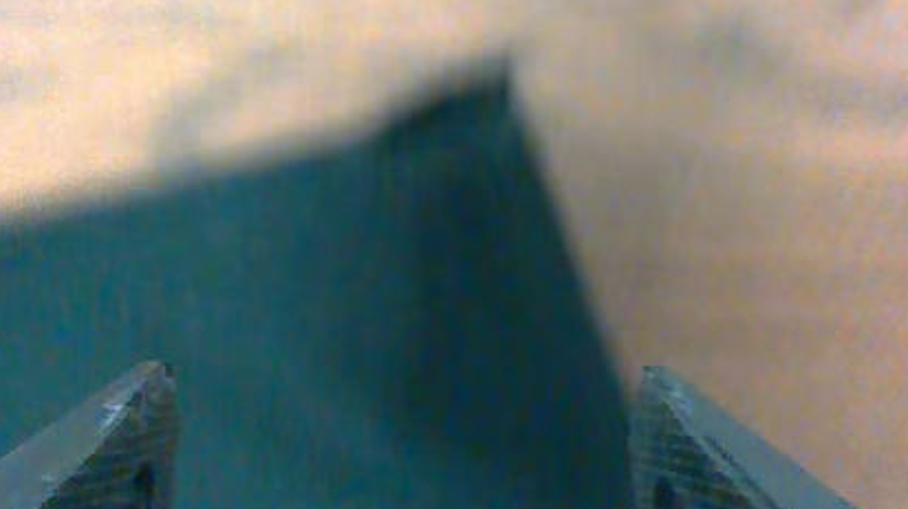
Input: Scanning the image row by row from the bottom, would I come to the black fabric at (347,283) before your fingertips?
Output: no
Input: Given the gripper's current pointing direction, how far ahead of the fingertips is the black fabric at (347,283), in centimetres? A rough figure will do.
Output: 9 cm
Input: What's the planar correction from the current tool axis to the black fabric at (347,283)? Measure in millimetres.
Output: left by 16 mm, down by 39 mm
